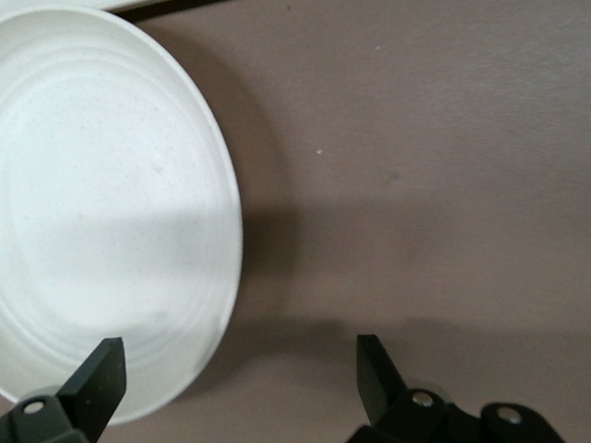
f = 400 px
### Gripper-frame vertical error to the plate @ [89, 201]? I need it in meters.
Up by 0.054 m.

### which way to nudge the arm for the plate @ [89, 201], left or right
Left.

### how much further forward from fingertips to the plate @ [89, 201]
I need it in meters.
0.049 m.

